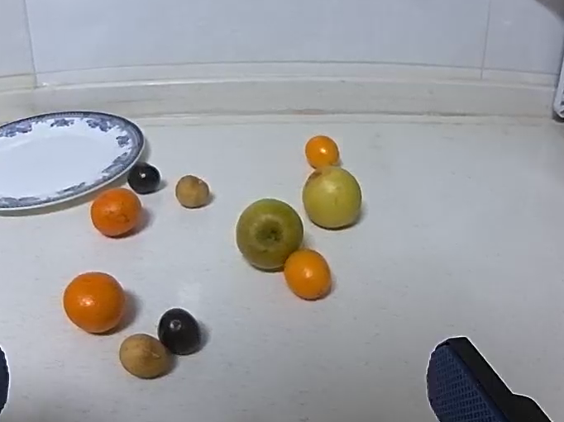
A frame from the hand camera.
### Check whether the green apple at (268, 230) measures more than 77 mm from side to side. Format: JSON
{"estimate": false}

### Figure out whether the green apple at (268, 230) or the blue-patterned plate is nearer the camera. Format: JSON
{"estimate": "green apple"}

